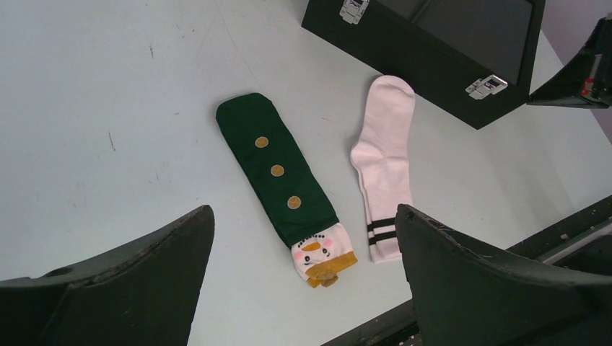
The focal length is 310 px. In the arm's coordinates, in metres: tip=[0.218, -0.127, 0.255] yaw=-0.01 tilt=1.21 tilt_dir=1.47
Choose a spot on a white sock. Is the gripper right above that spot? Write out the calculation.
White sock: pixel (379, 153)
Where the gripper would land: (255, 251)
Offset right in the image ~ 0.172 m
Offset up in the image ~ 0.143 m
Image right, in the arm's axes = (cos(yaw), sin(yaw)) = (cos(-0.01), sin(-0.01)) = (1.000, -0.010)
Image up, in the arm's axes = (-sin(yaw), cos(yaw)) = (0.010, 1.000)
Move = offset right * image right + offset up * image up = 0.172 * (1.000, -0.010) + 0.143 * (0.010, 1.000) = (0.173, 0.141) m
New position = tip + move = (0.218, -0.127) + (0.173, 0.141) = (0.391, 0.014) m
Length of the move = sqrt(0.173**2 + 0.141**2) = 0.223 m
Lined up (within 0.02 m)? 0.223 >= 0.02, so no
